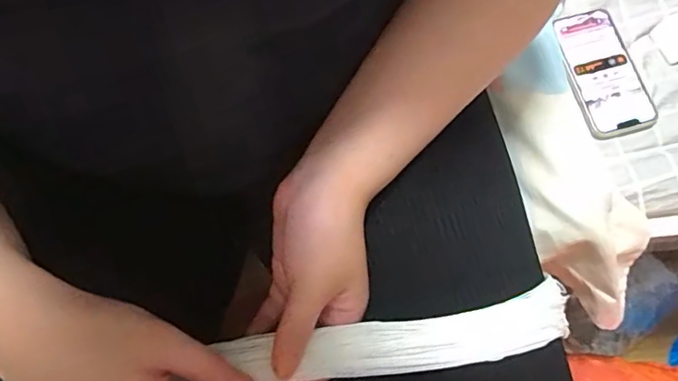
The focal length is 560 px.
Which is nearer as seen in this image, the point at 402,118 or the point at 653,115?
the point at 402,118

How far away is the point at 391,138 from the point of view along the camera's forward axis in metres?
0.349

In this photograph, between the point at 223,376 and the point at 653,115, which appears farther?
the point at 653,115

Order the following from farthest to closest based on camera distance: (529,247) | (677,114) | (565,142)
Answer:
(677,114), (565,142), (529,247)

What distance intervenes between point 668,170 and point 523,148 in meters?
0.168

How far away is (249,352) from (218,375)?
0.036 m

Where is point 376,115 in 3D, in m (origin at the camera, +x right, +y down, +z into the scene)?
(0.024, -0.047, 0.348)

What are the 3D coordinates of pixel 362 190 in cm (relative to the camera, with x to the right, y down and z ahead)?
(1.5, 0.0, 34.9)

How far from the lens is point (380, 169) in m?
0.350

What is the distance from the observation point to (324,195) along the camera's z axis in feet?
1.139

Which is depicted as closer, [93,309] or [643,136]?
[93,309]

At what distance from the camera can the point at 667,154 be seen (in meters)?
0.529

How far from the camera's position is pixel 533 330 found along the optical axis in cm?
34.8

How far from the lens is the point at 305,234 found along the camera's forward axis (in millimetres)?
347

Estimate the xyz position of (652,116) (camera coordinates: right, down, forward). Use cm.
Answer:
(32.7, -7.6, 54.8)

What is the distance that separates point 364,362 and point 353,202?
97mm

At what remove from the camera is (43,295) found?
0.307m

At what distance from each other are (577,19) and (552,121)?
0.632ft

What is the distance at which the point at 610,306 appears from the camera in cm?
48.9

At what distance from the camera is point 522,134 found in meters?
0.477

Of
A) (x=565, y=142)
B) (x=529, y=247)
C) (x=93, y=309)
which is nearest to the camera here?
(x=93, y=309)

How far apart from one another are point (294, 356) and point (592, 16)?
490mm

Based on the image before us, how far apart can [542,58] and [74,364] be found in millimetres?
434
